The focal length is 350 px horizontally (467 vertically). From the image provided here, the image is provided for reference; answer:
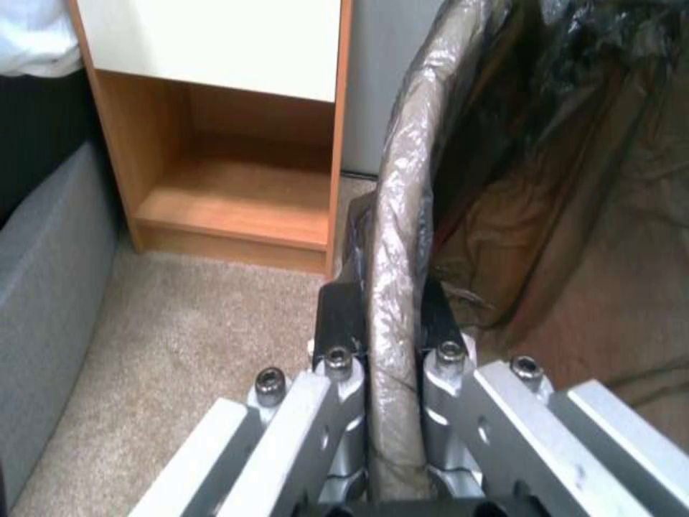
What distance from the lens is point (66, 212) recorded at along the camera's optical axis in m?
0.511

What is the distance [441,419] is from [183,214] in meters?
0.674

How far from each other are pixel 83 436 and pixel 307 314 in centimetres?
35.8

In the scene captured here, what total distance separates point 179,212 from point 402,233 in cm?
65.9

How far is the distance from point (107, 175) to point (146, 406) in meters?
0.340

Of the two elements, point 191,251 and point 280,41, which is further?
point 191,251

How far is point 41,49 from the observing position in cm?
44.3

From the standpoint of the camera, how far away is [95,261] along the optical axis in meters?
0.590

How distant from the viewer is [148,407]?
1.671 ft

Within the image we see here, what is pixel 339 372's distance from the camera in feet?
0.324

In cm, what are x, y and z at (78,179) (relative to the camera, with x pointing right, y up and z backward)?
(-41.5, 9.7, -54.3)

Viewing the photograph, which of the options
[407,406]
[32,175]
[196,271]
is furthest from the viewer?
[196,271]

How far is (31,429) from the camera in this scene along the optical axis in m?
0.438

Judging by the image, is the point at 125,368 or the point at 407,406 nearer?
the point at 407,406

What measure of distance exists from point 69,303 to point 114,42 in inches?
11.66

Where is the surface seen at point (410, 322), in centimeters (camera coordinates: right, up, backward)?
(2.1, -1.4, -10.5)

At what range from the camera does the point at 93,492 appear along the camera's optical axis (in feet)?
1.438

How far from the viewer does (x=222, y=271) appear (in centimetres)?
68.3

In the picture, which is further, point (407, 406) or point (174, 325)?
point (174, 325)

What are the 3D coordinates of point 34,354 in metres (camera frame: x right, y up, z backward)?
(-0.396, -0.091, -0.443)

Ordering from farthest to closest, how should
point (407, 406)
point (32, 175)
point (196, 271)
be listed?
point (196, 271) → point (32, 175) → point (407, 406)

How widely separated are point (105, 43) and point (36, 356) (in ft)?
1.112

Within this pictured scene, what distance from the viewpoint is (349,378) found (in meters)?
0.100
